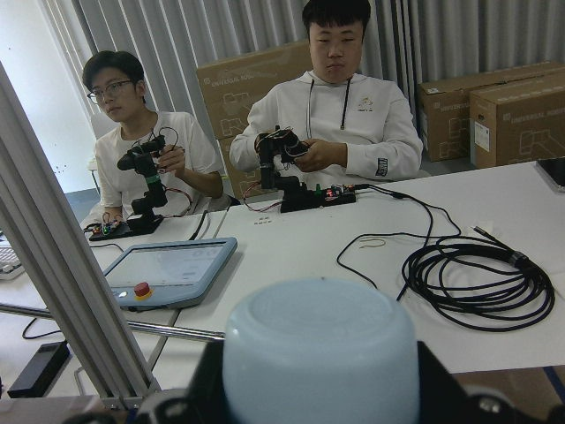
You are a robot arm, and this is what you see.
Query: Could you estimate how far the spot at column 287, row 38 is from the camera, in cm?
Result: 290.6 centimetres from the camera.
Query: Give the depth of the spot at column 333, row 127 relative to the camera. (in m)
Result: Roughly 1.316 metres from the viewpoint.
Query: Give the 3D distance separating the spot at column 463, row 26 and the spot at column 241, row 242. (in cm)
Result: 255.0 centimetres or so.
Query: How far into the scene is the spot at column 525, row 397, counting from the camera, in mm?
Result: Its depth is about 414 millimetres.
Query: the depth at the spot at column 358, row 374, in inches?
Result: I'd say 4.3 inches.
